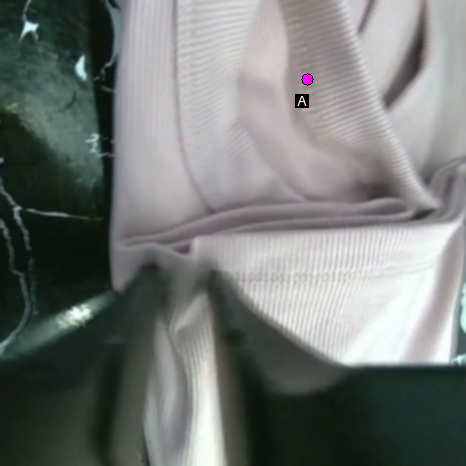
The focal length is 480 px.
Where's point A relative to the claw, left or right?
The answer is right.
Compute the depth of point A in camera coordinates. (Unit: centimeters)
Depth: 16.1 centimeters.
